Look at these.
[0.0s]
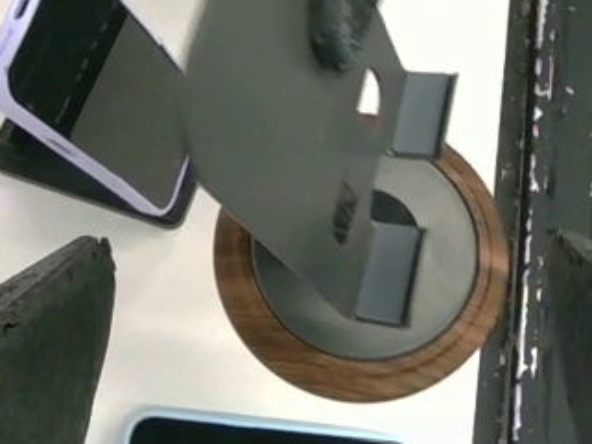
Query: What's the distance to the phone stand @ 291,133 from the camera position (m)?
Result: 0.144 m.
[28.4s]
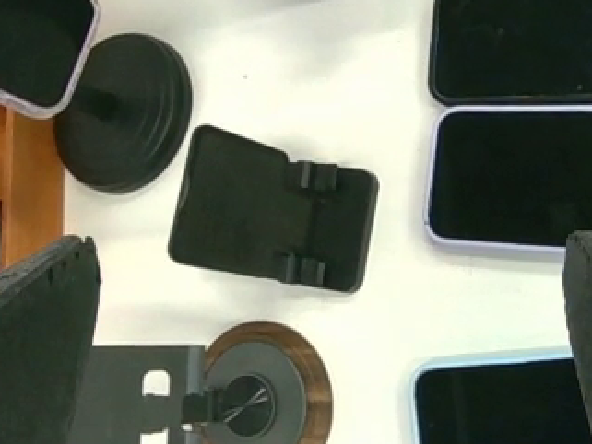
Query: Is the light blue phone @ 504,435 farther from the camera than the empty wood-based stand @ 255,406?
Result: no
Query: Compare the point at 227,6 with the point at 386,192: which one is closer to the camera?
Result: The point at 386,192 is closer.
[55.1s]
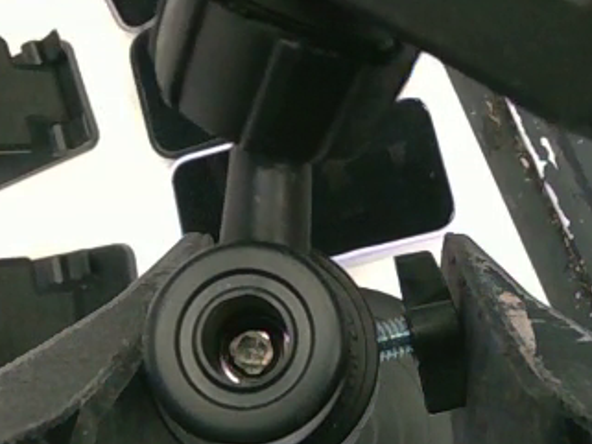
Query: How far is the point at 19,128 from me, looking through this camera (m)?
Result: 0.429 m, roughly.
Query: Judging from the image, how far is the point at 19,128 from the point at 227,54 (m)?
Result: Somewhere around 0.363 m.
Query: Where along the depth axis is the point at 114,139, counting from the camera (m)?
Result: 0.460 m.
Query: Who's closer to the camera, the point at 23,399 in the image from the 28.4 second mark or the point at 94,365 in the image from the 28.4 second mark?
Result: That's the point at 23,399 in the image from the 28.4 second mark.
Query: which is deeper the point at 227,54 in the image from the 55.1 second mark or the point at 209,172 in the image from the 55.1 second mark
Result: It's the point at 209,172 in the image from the 55.1 second mark.
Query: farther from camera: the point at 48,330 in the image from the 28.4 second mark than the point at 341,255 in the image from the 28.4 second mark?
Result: no
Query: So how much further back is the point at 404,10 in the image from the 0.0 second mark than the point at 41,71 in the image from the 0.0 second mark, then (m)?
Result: I'd say 0.195 m.
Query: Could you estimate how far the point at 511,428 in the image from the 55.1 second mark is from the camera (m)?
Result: Looks like 0.092 m.
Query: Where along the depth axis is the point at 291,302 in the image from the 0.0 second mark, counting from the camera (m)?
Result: Roughly 0.253 m from the viewpoint.
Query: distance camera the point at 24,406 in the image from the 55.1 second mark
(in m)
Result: Approximately 0.078 m.
